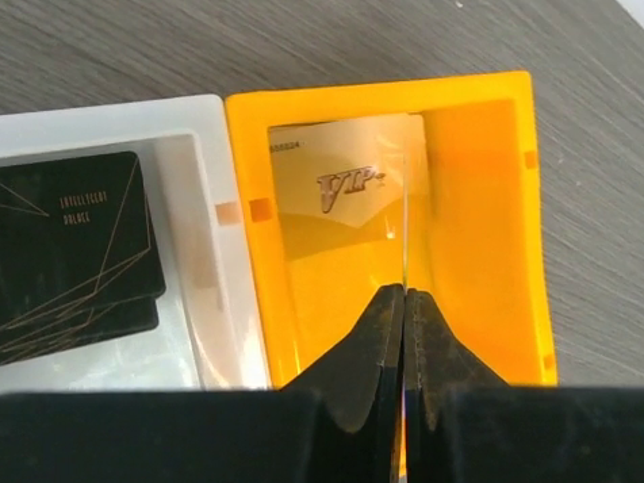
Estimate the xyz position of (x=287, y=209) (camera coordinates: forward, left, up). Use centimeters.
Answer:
(25.1, 1.3, 1.4)

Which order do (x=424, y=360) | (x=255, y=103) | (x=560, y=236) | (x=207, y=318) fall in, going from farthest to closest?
1. (x=560, y=236)
2. (x=207, y=318)
3. (x=255, y=103)
4. (x=424, y=360)

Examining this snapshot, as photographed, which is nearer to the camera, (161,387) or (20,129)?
(20,129)

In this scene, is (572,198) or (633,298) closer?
(572,198)

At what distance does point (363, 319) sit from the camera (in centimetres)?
12.0

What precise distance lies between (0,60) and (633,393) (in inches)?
9.58

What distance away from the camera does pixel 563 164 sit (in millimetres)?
334

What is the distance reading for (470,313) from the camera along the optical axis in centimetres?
27.8

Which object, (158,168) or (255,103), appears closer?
(255,103)

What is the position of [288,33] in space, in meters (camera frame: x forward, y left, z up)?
(0.261, 0.014, 0.092)

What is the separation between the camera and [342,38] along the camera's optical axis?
27.1 centimetres

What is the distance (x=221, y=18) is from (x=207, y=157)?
10.1cm

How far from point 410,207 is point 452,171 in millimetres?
29

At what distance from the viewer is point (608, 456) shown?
3.0 centimetres

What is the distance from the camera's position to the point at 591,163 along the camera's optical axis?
0.343 m

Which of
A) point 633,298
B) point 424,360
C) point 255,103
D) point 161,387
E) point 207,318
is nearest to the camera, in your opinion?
point 424,360

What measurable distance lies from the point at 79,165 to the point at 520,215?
0.545 ft

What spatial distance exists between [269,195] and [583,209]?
0.241 metres

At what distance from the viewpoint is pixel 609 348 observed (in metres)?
0.369

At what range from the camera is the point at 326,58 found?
269 mm

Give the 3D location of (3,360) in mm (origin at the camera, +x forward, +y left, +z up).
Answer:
(218, 108, -41)

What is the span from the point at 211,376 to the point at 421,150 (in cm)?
13.8

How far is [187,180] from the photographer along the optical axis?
0.635 ft
